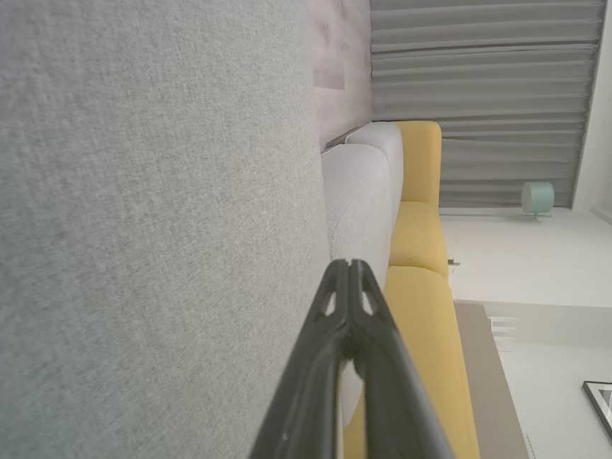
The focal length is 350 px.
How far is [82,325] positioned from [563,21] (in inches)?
155.97

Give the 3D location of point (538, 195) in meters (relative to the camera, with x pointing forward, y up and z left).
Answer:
(2.856, 0.310, -2.054)

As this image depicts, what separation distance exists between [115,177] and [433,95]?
3.665 meters

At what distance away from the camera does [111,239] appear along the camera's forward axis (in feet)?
0.440

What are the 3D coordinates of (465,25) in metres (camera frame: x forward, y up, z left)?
(3.022, 1.848, -1.439)

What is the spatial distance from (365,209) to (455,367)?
24.82 inches

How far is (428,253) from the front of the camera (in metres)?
1.819

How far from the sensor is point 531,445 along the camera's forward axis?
1.302m

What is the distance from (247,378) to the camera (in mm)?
220

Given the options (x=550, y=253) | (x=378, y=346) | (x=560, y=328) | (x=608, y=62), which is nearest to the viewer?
(x=378, y=346)

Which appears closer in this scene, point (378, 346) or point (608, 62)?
point (378, 346)

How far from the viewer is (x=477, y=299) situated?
191.4cm

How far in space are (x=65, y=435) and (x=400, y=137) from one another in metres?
2.682

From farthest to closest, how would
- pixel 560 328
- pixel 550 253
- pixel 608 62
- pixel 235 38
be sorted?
pixel 608 62 > pixel 550 253 > pixel 560 328 > pixel 235 38

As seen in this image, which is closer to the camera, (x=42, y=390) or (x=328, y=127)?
(x=42, y=390)

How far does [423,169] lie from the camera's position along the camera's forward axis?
2.707 metres

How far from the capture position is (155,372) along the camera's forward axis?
153 millimetres

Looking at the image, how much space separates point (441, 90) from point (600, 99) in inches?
55.84

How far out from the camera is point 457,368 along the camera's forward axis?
1071mm

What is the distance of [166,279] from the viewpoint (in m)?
0.158

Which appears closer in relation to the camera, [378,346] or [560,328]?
[378,346]

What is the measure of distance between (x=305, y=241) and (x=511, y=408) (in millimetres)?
1357

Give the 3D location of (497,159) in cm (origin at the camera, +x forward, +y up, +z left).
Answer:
(331.7, 71.5, -192.4)
